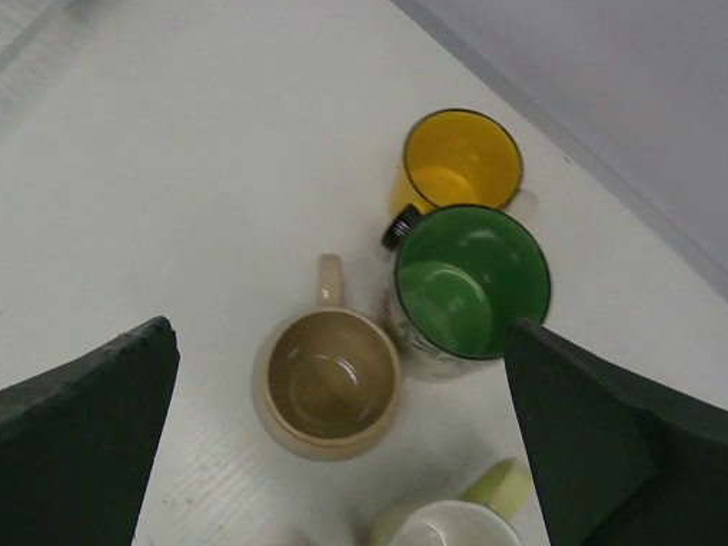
Check whether the width of the beige mug @ (326,373) is under 7 centimetres.
Answer:
No.
Depth of the yellow mug @ (461,159) from the viewer? Use centimeters. A rough figure will do. Number only.
Answer:
45
Work out which of the handle @ (331,263) and the green mug @ (469,270) is closer to the camera.
Answer:
handle
Can you tell how far the beige mug @ (326,373) is from the camera? Use centimeters. A rough figure will do. Number only.
Answer:
41
